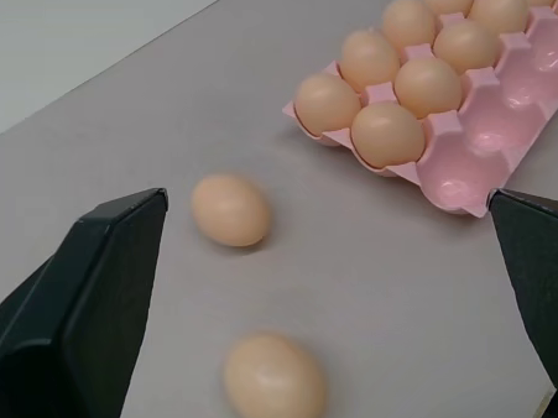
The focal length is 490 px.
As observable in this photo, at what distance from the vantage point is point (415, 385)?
0.227 m

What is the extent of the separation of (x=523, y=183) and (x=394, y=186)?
0.077 meters

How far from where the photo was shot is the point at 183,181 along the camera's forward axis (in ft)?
1.022

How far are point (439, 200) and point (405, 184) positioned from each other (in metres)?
0.027

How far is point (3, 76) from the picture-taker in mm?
399

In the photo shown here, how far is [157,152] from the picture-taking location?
329 mm

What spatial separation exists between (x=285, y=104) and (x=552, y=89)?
17.6 centimetres

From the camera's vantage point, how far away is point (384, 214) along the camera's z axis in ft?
0.934

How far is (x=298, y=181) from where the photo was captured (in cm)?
30.5

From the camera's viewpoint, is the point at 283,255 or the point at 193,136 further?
the point at 193,136

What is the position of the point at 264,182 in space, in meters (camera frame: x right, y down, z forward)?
(-0.009, -0.017, 0.306)

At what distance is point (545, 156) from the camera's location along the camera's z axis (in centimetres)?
29.8

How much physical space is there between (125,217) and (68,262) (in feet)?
0.043

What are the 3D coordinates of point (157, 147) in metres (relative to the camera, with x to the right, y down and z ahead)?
(-0.083, -0.042, 0.332)

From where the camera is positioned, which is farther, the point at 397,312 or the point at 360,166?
the point at 360,166

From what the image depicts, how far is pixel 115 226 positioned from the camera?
0.076 meters

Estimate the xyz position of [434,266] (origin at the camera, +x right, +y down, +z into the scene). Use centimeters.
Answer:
(8.3, 3.1, 26.1)

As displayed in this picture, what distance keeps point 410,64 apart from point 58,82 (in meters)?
0.275

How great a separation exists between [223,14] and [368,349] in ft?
1.044

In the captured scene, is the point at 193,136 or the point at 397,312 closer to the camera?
the point at 397,312

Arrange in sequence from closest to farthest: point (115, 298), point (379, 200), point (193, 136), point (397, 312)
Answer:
point (115, 298) → point (397, 312) → point (379, 200) → point (193, 136)

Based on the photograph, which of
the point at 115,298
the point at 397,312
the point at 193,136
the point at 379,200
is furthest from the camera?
the point at 193,136

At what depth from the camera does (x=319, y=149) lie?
32.0 centimetres
